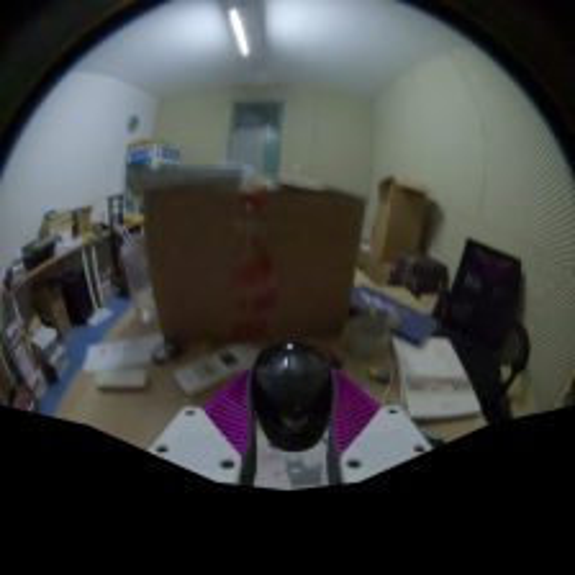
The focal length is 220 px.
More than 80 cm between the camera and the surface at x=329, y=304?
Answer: no
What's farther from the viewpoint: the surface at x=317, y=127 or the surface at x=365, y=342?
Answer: the surface at x=317, y=127
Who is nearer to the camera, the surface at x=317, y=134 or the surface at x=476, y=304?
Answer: the surface at x=476, y=304
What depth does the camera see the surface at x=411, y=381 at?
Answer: 35 cm
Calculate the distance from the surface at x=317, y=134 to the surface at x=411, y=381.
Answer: 397 cm
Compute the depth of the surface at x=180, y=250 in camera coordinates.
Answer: 36 cm
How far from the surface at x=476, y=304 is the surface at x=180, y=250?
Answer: 131 cm
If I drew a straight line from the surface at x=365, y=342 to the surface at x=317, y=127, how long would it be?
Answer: 393 cm
